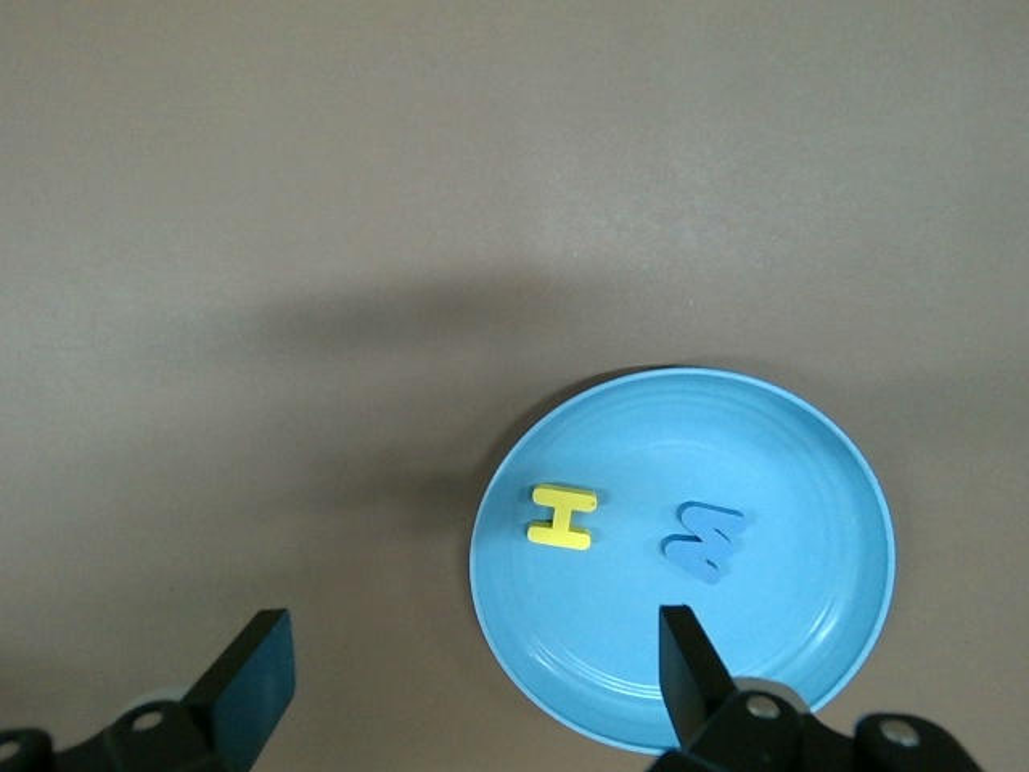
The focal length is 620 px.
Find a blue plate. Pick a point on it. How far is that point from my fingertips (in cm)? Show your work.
Where the fingertips would meet: pixel (477, 615), depth ≈ 16.4 cm
Blue plate: pixel (742, 510), depth ≈ 30.4 cm
Ahead = object depth - fingertip depth = 30.4 - 16.4 = 14.0 cm
Right of the fingertips ≈ 12.1 cm
Down from the fingertips ≈ 0.0 cm
Total distance = √(ahead² + right² + down²) = √(14.0² + 12.1² + 0.0²) = 18.5 cm
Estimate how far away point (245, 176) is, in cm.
29.8
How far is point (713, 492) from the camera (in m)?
0.303
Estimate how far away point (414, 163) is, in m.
0.291
